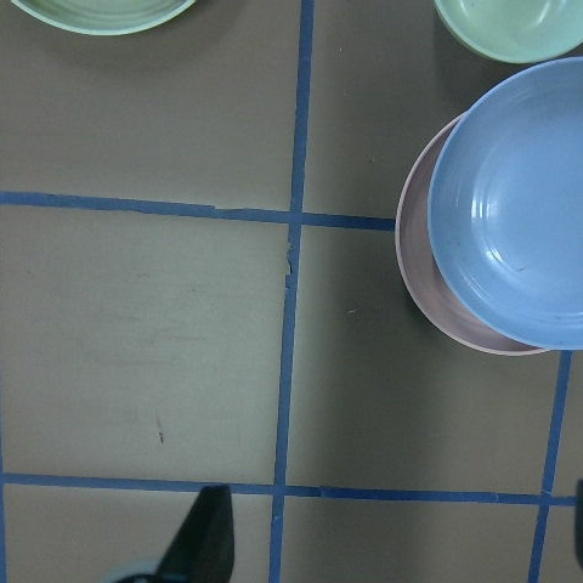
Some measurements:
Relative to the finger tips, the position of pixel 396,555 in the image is lower.
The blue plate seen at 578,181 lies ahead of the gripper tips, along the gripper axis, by 9.6 inches.
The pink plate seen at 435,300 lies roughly 12.2 inches from the fingertips.
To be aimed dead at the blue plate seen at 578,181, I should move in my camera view up.
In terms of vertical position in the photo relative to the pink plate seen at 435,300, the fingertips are further down.
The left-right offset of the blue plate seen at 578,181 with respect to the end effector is 5.5 inches right.
